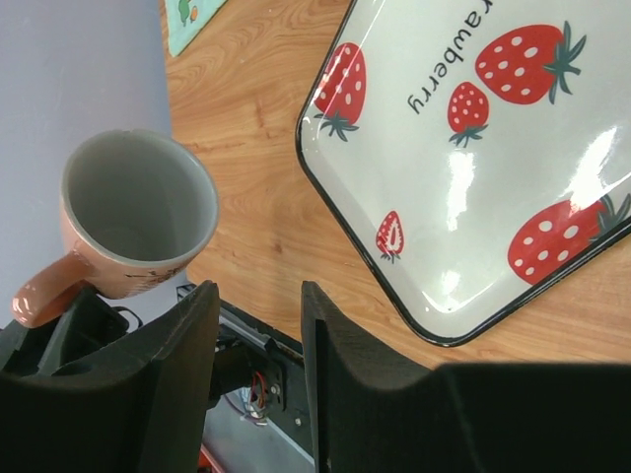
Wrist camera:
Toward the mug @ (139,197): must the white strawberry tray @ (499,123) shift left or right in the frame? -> Left.
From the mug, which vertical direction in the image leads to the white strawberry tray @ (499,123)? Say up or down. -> Up.
